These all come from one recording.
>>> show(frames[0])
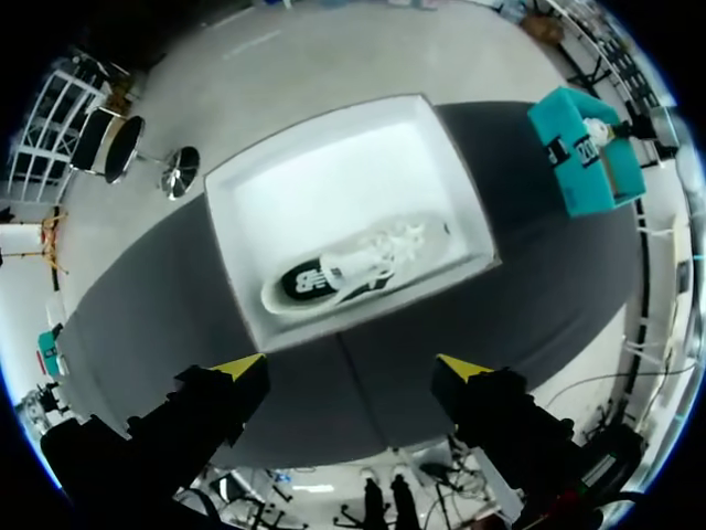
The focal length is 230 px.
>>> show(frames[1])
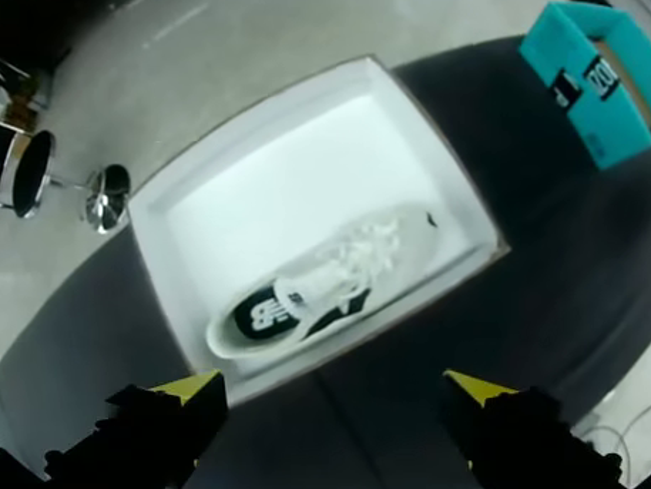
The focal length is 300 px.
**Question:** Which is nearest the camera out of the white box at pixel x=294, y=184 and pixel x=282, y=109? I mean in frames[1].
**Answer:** Pixel x=282, y=109 is nearer the lens.

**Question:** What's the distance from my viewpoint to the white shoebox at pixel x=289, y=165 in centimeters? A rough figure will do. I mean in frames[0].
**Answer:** 38 cm, roughly.

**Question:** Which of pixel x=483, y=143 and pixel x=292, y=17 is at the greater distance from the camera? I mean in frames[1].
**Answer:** Pixel x=292, y=17 is the farther one.

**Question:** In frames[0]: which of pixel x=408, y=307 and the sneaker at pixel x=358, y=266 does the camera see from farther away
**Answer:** Pixel x=408, y=307 is the farther one.

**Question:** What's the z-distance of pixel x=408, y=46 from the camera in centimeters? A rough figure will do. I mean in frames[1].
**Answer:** Maybe 119 cm.

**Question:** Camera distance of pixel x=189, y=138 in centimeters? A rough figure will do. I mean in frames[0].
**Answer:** Pixel x=189, y=138 sits about 114 cm away.

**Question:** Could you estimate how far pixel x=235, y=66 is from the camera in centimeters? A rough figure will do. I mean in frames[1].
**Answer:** About 131 cm.

